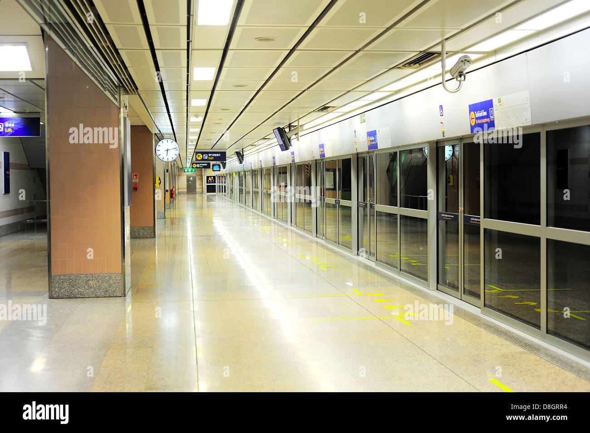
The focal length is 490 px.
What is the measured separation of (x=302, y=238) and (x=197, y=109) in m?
4.69

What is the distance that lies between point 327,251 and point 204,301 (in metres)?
4.81

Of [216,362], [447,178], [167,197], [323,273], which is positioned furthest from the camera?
[167,197]

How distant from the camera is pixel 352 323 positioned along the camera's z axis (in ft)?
17.3

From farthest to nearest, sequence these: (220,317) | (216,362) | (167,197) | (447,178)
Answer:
(167,197)
(447,178)
(220,317)
(216,362)

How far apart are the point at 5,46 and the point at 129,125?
1.78 meters

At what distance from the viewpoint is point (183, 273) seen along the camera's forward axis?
8.23 metres

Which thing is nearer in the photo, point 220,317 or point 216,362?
point 216,362

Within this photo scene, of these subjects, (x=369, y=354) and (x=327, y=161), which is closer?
(x=369, y=354)

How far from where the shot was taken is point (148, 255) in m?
10.2

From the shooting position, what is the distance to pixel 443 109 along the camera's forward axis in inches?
242

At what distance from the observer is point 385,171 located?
8922mm

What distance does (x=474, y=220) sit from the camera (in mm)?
5938

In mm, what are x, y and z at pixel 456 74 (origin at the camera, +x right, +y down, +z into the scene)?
(1779, -1566, 5457)

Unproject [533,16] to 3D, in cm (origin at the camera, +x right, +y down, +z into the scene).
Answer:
(213, -179, 442)

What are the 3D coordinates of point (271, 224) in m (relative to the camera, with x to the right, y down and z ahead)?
(-0.84, 0.29, 17.38)

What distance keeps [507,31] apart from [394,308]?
10.7ft

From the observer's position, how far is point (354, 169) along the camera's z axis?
1027 cm

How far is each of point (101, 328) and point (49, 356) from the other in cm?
89

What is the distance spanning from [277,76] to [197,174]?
58.9 metres

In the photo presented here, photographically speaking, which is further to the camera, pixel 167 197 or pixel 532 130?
pixel 167 197

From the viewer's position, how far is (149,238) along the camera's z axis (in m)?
13.3

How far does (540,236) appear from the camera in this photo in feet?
15.0
